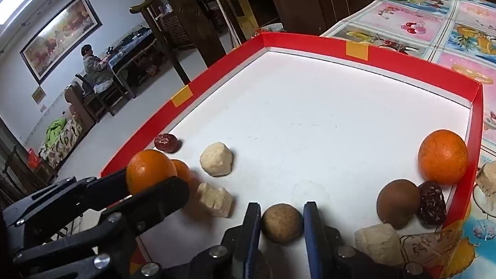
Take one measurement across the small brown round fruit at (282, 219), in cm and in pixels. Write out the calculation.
Actual size ≈ 2.2 cm
Endpoints: (282, 203), (282, 245)
Size in the image = 245 − 203 = 42 px
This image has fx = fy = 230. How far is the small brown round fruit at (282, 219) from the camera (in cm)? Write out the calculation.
Depth = focal length × actual size ÷ size in the image = 230 × 2.2 ÷ 42 = 12.0 cm
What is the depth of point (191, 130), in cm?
21.1
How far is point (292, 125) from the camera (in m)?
0.18
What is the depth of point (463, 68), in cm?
17.6
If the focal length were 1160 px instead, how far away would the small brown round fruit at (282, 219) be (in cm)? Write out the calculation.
Depth = focal length × actual size ÷ size in the image = 1160 × 2.2 ÷ 42 = 60.8 cm
